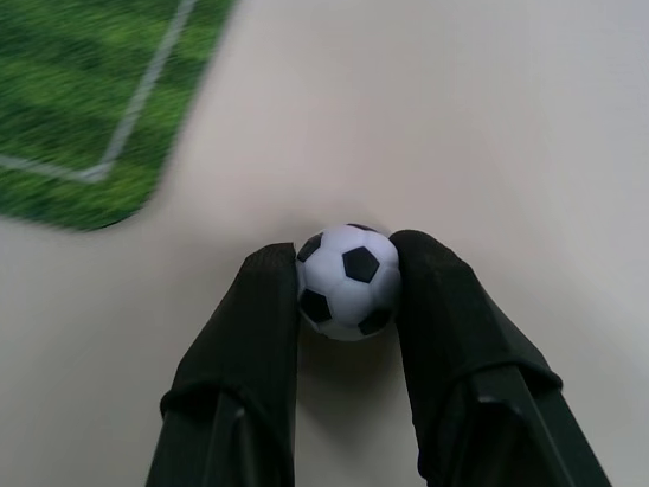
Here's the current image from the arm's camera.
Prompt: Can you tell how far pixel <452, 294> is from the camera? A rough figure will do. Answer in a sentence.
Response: The camera sees pixel <452, 294> at a depth of 0.07 meters.

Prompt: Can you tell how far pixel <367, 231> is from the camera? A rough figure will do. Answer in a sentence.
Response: The camera sees pixel <367, 231> at a depth of 0.09 meters.

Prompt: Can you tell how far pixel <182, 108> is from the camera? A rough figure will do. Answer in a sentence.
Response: The camera sees pixel <182, 108> at a depth of 0.11 meters.

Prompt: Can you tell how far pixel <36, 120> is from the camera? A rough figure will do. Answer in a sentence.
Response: The camera sees pixel <36, 120> at a depth of 0.11 meters.

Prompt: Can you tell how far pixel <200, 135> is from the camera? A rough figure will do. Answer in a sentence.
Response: The camera sees pixel <200, 135> at a depth of 0.11 meters.

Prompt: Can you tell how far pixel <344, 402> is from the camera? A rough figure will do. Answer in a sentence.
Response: The camera sees pixel <344, 402> at a depth of 0.09 meters.

